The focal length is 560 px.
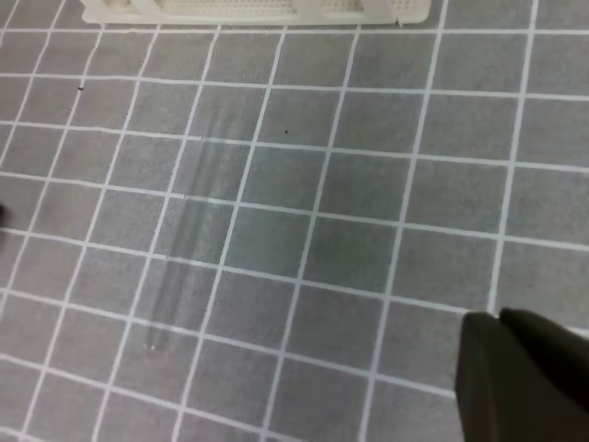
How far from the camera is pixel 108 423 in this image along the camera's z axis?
1.005ft

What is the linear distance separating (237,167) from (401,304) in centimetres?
12.6

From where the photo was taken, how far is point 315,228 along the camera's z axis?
0.995 feet

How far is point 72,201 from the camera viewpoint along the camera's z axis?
36.2 centimetres

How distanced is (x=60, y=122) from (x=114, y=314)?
14.8cm

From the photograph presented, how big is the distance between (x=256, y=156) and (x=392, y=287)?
0.113 metres

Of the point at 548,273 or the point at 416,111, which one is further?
the point at 416,111

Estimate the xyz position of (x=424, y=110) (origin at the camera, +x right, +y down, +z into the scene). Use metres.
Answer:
(0.076, -0.068, 0.304)

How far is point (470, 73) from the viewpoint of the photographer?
11.90 inches

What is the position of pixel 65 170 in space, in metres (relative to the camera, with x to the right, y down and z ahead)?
(-0.144, -0.043, 0.372)

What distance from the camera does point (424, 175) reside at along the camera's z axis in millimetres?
293

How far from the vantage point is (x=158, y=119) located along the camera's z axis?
361 mm

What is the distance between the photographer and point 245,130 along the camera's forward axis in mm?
337

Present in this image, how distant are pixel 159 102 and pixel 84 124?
5.7cm

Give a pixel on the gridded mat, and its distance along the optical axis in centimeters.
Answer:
(368, 213), 29.6 centimeters

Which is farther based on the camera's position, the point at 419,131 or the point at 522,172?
the point at 419,131

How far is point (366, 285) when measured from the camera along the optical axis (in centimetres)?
28.4

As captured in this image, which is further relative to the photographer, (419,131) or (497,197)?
(419,131)
